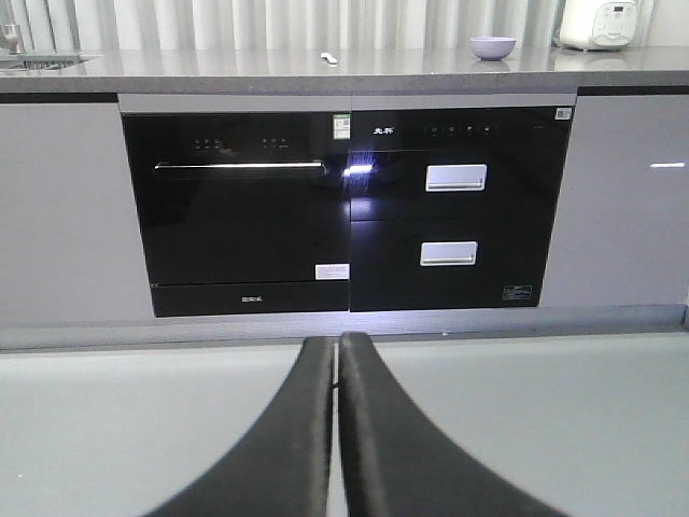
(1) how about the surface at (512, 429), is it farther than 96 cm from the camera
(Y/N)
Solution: Y
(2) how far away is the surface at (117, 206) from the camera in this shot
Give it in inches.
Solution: I'd say 56.7 in.
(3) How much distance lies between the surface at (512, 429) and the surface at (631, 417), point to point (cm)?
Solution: It's about 31.4 cm.
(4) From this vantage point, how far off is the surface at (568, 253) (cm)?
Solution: Maybe 158.7 cm.
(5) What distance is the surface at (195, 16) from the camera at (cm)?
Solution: Close to 185.1 cm.
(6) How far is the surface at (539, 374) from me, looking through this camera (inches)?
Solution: Looks like 60.5 in.
